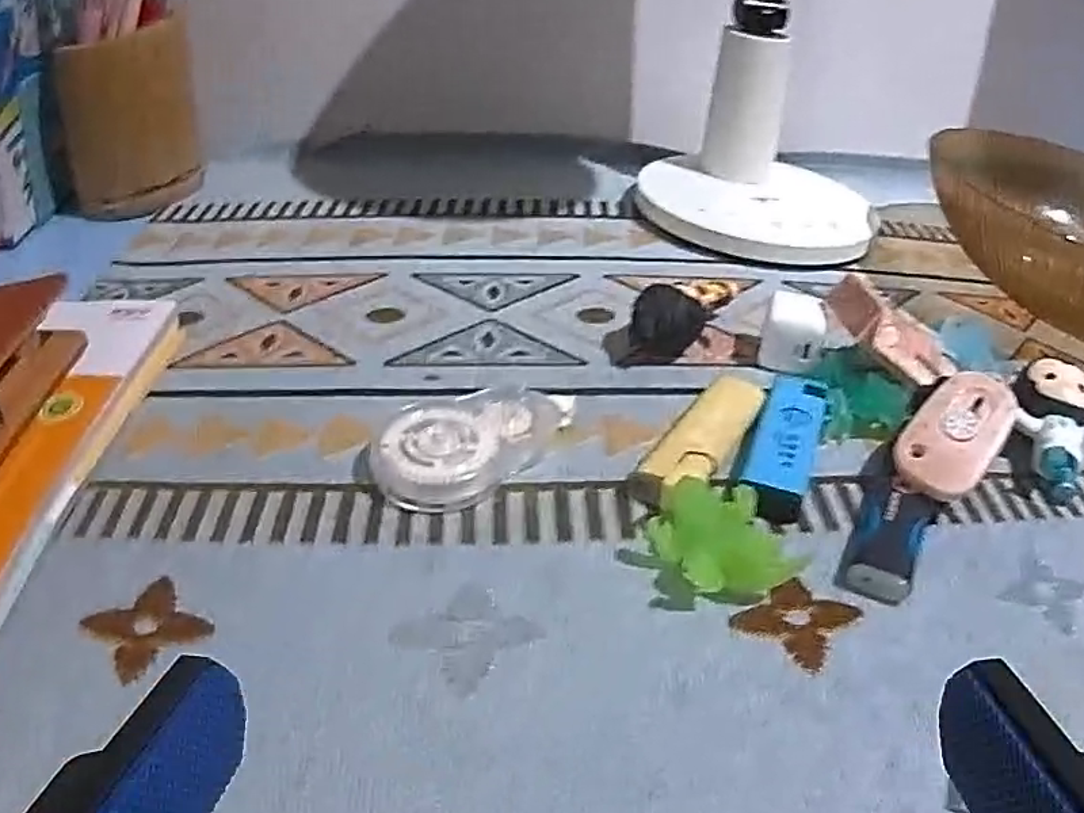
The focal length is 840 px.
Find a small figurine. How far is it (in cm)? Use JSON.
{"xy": [1057, 408], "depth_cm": 31.3}
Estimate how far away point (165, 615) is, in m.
0.224
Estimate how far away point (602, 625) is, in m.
0.241
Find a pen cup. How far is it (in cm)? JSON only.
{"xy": [123, 91], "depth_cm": 42.2}
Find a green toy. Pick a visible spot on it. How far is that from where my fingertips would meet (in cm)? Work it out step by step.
Where the fingertips would meet: at (584, 641), depth ≈ 13.1 cm
Green toy: at (712, 537), depth ≈ 25.4 cm
Ahead = object depth − fingertip depth = 25.4 − 13.1 = 12.3 cm
Right of the fingertips ≈ 3.9 cm
Down from the fingertips ≈ 0.0 cm
Straight-line distance = √(ahead² + right² + down²) = √(12.3² + 3.9² + 0.0²) = 12.9 cm
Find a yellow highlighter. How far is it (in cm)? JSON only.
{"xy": [712, 427], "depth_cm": 30.7}
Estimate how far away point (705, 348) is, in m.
0.377
